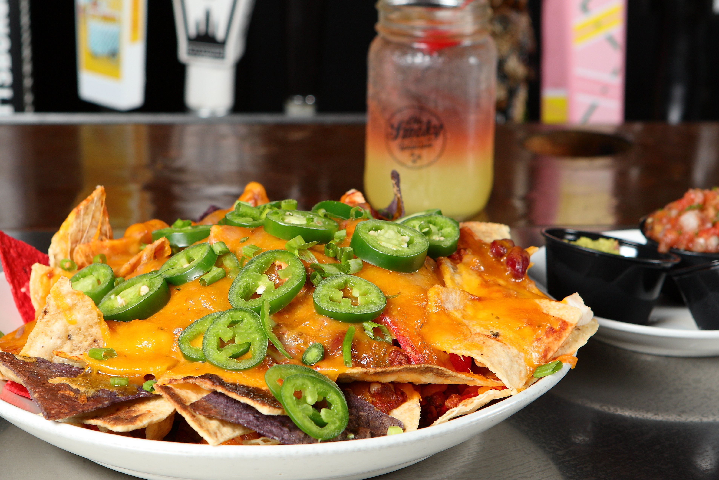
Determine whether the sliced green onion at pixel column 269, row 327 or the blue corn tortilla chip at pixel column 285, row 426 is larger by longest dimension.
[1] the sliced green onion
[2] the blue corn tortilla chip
[2]
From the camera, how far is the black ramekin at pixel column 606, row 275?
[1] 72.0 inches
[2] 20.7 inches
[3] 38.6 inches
[2]
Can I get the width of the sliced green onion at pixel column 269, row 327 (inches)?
0.2 inches
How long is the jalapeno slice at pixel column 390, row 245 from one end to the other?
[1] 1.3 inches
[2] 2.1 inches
[1]
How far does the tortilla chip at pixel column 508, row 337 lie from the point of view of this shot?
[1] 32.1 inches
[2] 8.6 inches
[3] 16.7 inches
[3]
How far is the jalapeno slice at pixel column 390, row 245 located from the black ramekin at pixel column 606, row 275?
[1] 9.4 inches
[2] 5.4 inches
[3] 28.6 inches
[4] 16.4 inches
[2]
